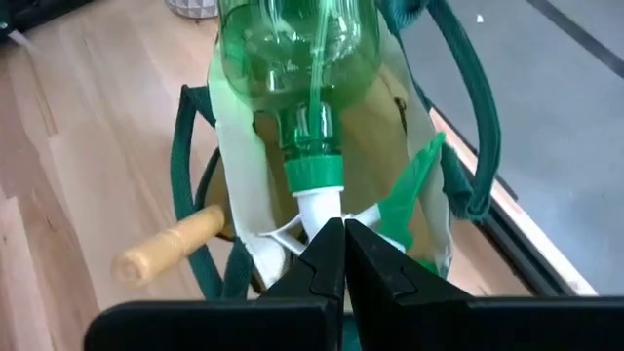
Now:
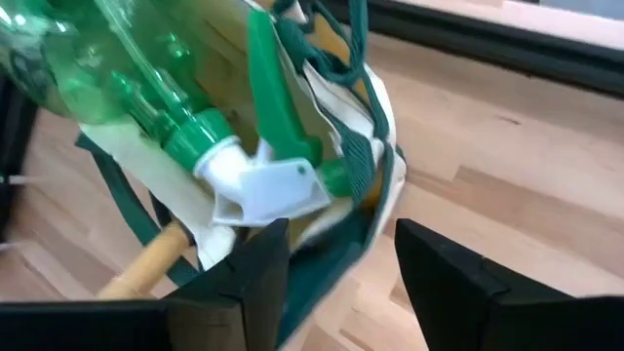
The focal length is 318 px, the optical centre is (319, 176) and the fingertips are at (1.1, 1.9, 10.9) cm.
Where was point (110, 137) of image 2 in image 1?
[228, 110]
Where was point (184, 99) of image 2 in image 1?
[328, 137]
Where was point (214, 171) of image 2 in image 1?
[315, 203]
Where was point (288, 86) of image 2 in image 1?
[420, 190]
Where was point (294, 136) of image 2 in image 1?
[405, 225]
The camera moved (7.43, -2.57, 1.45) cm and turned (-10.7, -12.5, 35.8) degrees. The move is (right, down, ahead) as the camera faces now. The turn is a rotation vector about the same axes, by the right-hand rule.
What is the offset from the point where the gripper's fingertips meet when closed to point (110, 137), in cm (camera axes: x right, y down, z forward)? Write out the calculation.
Match in image 1: (228, 110)
Lens distortion: small
Corrected for the turn = (228, 110) rotated by (10.7, 12.5, -35.8) degrees = (255, 99)
Disparity in x = 255 - 110 = 145 px
Pixels from centre = 255 - 319 = -64 px
Depth = (focal length * move right - pixels from centre * move ahead) / disparity = (318 * 7.43 - (-64) * 1.45) / 145 = (2362.74 - (-92.8)) / 145 = 2455.54 / 145 = 16.9 cm
Right of the camera = (x - centre x) * depth / focal length = (110 - 319) * 16.9 / 318 = -11.1 cm
Down from the camera = (y - centre y) * depth / focal length = (137 - 176) * 16.9 / 318 = -2.1 cm
From the fingertips = (right, down, depth) - fingertips = (-11.1, -2.1, 16.9) - (1.1, 1.9, 10.9) = (-12.2, -4.0, 6.0) cm
Between the fingers? no
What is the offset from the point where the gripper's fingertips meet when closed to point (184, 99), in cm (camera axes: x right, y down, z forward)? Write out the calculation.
Match in image 1: (328, 137)
Lens distortion: small
Corrected for the turn = (328, 137) rotated by (10.7, 12.5, -35.8) degrees = (351, 57)
Disparity in x = 351 - 184 = 167 px
Pixels from centre = 351 - 319 = 32 px
Depth = (focal length * move right - pixels from centre * move ahead) / disparity = (318 * 7.43 - 32 * 1.45) / 167 = (2362.74 - 46.4) / 167 = 2316.34 / 167 = 13.9 cm
Right of the camera = (x - centre x) * depth / focal length = (184 - 319) * 13.9 / 318 = -5.9 cm
Down from the camera = (y - centre y) * depth / focal length = (99 - 176) * 13.9 / 318 = -3.4 cm
From the fingertips = (right, down, depth) - fingertips = (-5.9, -3.4, 13.9) - (1.1, 1.9, 10.9) = (-7.0, -5.3, 3.0) cm
Between the fingers? no
